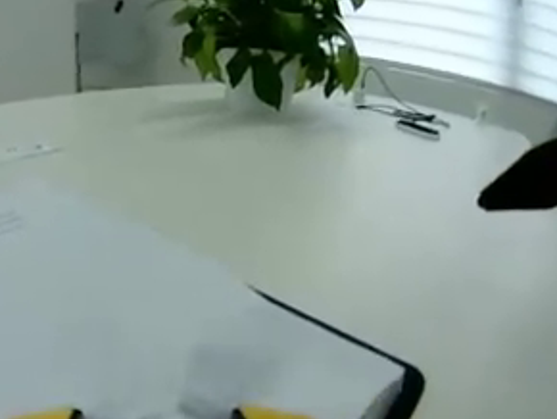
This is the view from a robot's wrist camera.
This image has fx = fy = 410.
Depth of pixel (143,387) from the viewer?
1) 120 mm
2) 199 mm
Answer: 1)
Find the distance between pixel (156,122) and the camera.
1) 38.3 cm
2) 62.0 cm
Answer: 2)
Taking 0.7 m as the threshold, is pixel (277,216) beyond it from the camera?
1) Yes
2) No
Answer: 2)
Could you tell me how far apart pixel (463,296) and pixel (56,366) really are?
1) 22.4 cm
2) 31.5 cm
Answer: 1)
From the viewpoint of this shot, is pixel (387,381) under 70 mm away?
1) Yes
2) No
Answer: 2)
